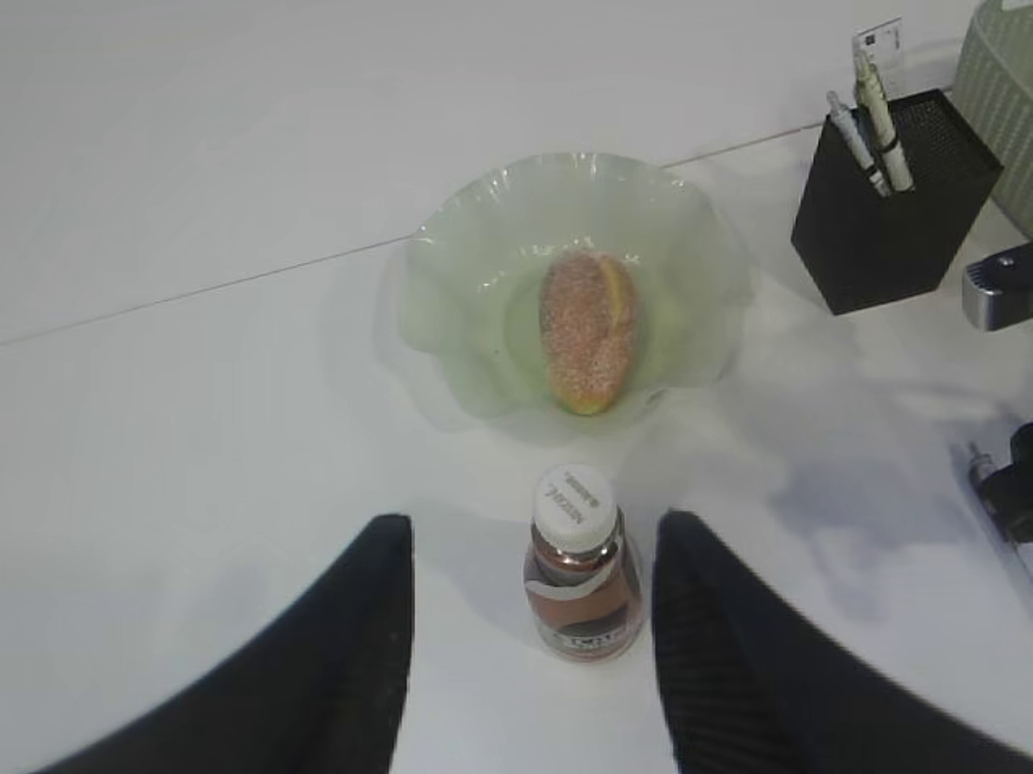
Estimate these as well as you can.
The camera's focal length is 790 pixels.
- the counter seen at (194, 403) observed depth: 54.1 centimetres
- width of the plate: 22.8 centimetres
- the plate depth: 53.2 centimetres
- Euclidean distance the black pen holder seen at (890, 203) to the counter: 45.2 centimetres
